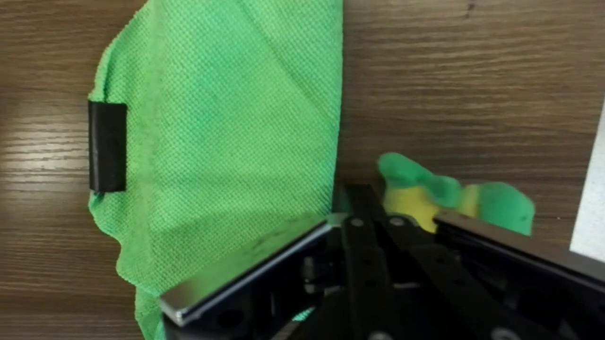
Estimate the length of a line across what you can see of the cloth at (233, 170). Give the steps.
True span ≈ 11.5 cm
Endpoints: (126, 170), (335, 170)
Apparent span = 335 - 126 = 209 px
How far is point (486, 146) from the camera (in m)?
0.181
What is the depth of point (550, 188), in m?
0.185
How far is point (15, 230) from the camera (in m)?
0.213
